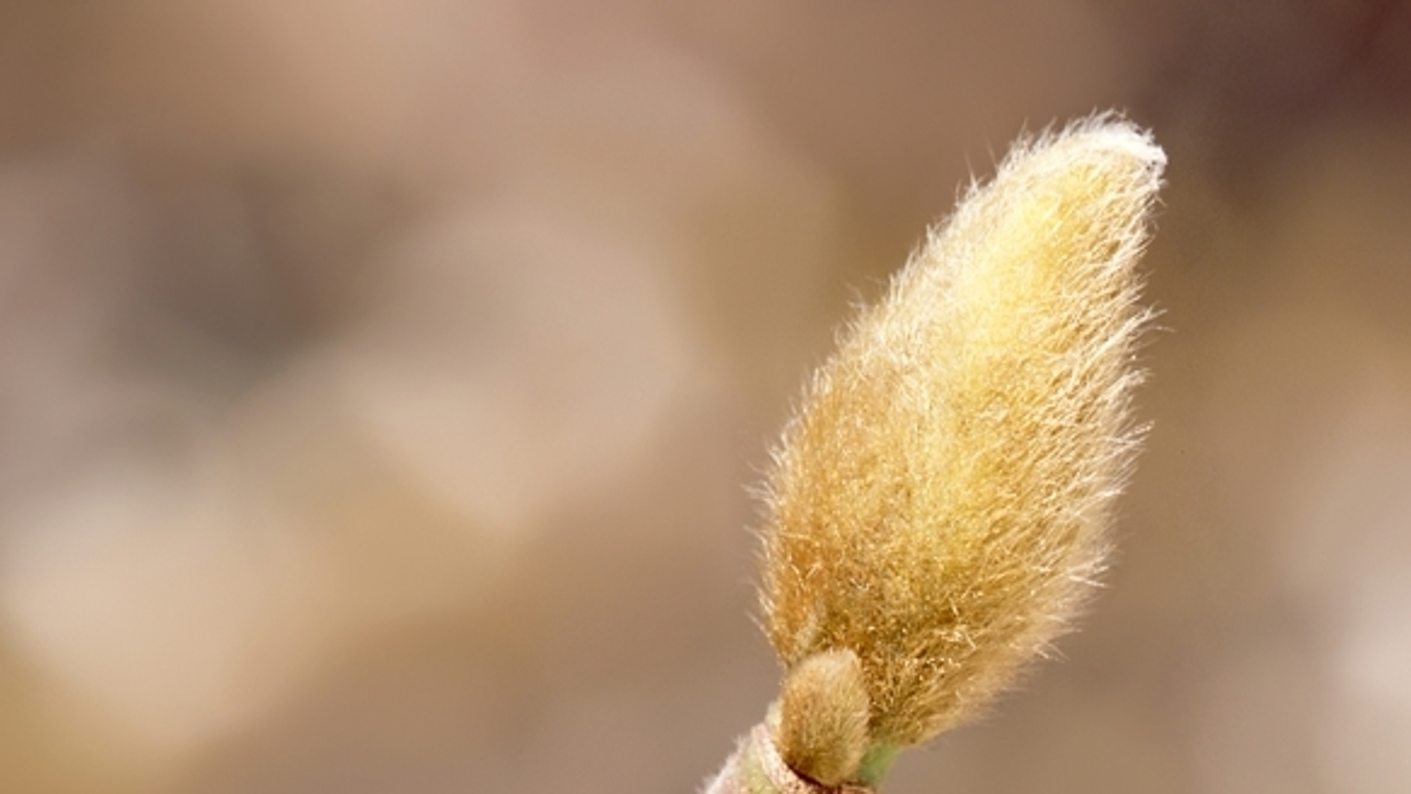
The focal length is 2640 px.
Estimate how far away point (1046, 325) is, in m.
0.10
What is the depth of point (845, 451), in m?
0.10
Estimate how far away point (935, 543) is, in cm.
9.6
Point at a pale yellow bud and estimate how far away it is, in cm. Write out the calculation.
Pixel: (966, 439)
Edges: (826, 778), (1102, 119)
Size in the image = sqrt((1102 - 826)^2 + (778 - 119)^2) = 714 px
Actual size: about 2.6 cm
Distance = focal length * actual size / size in the image = 2640 * 2.6 / 714 = 9.6 cm
